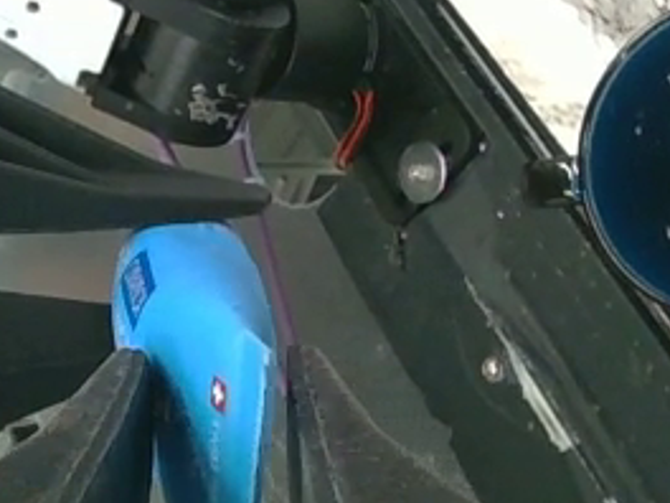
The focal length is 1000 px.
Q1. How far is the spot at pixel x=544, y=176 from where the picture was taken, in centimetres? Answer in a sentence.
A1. The distance from the camera to the spot at pixel x=544, y=176 is 44.9 centimetres.

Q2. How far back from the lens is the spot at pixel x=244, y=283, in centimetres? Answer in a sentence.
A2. Relative to the camera, the spot at pixel x=244, y=283 sits at a depth of 15.0 centimetres.

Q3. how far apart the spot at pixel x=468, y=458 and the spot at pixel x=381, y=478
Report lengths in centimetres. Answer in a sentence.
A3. The spot at pixel x=381, y=478 lies at a distance from the spot at pixel x=468, y=458 of about 41.0 centimetres.

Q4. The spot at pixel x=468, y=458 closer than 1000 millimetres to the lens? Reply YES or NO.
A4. YES.

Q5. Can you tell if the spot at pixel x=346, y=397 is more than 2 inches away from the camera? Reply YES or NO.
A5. YES.

